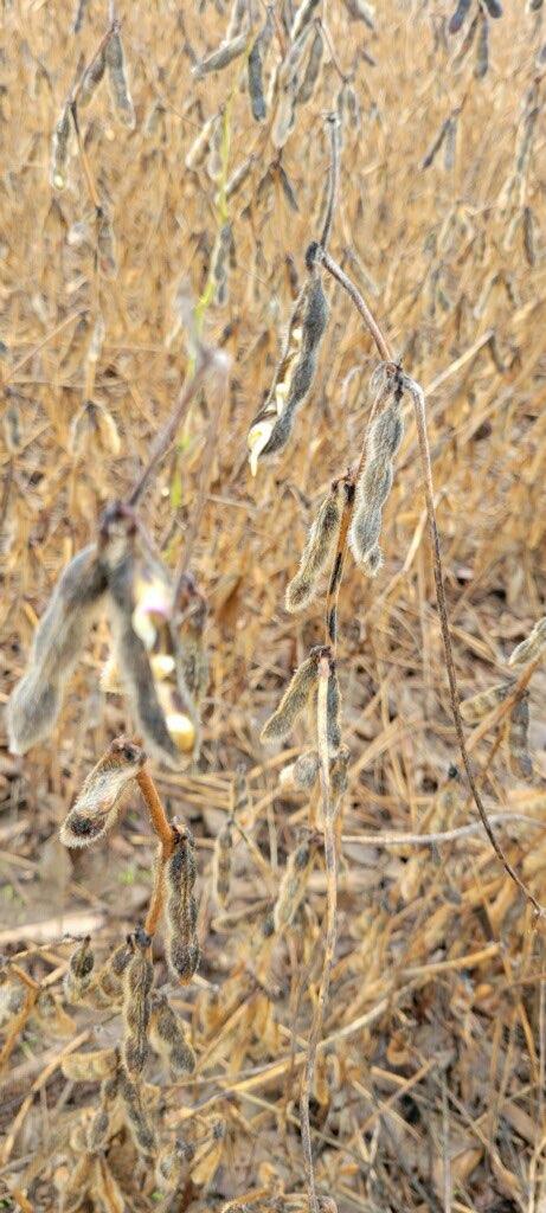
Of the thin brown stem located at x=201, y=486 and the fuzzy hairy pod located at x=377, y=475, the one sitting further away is the fuzzy hairy pod.
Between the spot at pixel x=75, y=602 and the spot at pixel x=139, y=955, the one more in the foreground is the spot at pixel x=75, y=602.
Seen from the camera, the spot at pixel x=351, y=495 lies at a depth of 308 mm.
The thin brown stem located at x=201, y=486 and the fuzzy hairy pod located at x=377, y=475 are 79 mm apart.
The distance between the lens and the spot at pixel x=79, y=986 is 366 mm.
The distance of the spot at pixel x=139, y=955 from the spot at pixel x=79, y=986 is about 38 mm.
